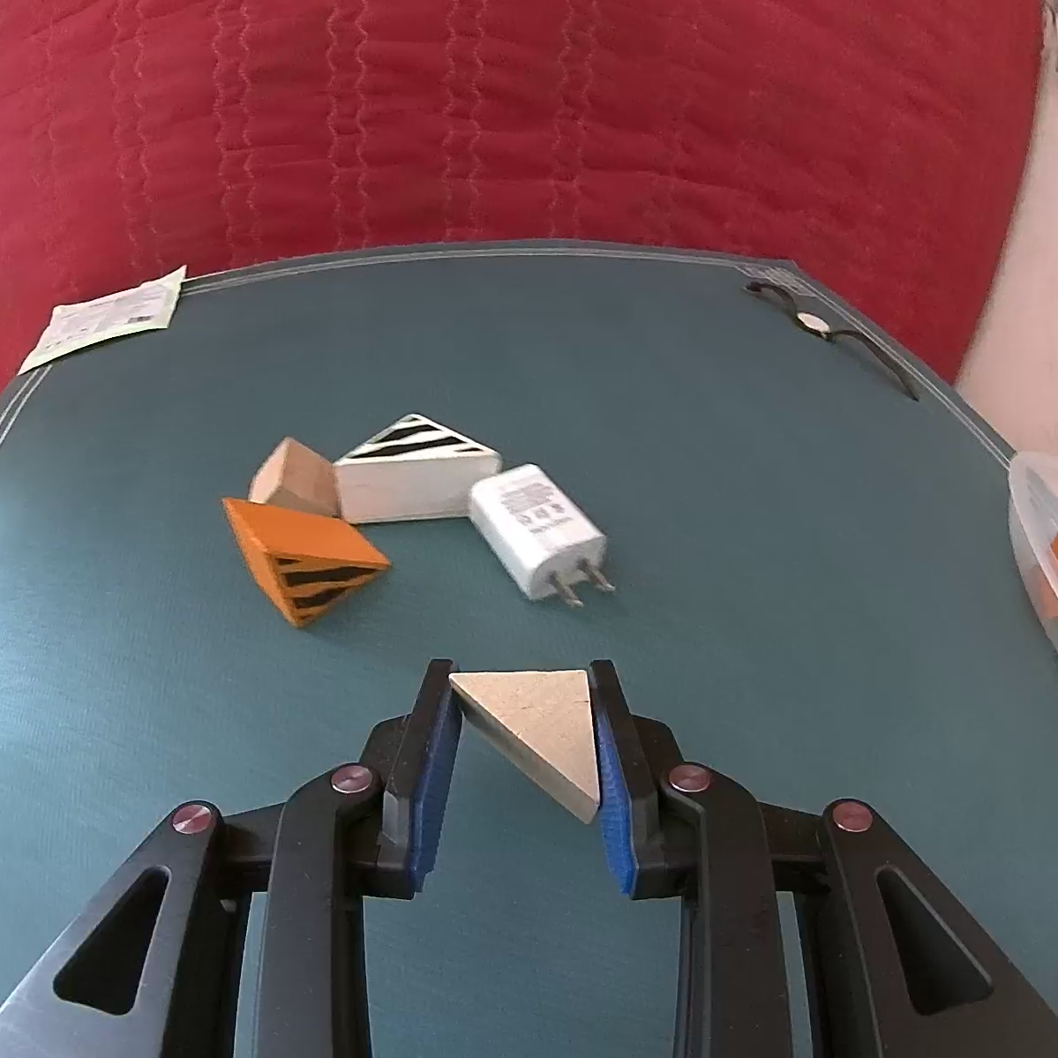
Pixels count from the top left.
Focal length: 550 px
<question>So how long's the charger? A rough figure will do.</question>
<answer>I make the charger about 0.05 m.</answer>
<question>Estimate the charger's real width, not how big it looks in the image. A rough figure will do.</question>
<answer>Close to 0.03 m.</answer>
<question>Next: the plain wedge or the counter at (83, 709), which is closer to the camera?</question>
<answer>I'd say the plain wedge.</answer>
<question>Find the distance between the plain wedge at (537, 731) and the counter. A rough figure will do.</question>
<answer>~0.16 m</answer>
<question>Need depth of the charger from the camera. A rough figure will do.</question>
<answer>Somewhere near 0.18 m.</answer>
